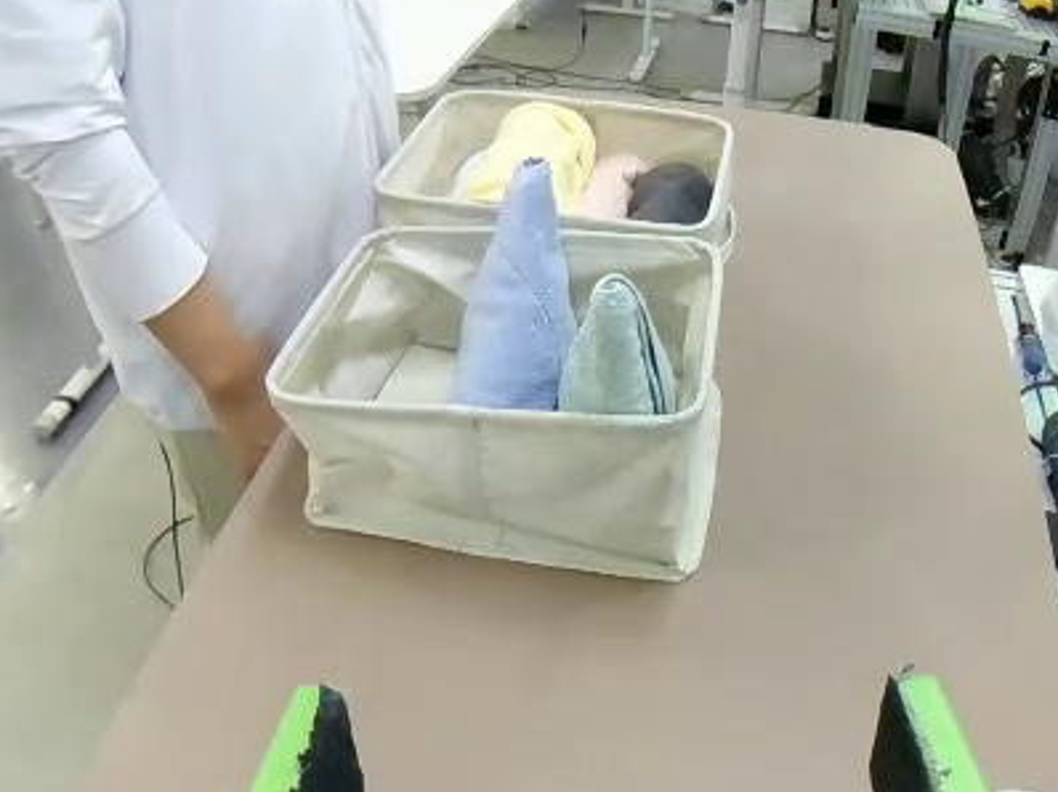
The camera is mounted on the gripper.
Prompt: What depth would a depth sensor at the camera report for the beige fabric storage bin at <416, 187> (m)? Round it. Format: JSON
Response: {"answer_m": 0.83}

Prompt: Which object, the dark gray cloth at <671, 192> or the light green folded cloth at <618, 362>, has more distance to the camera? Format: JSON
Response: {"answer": "dark gray cloth"}

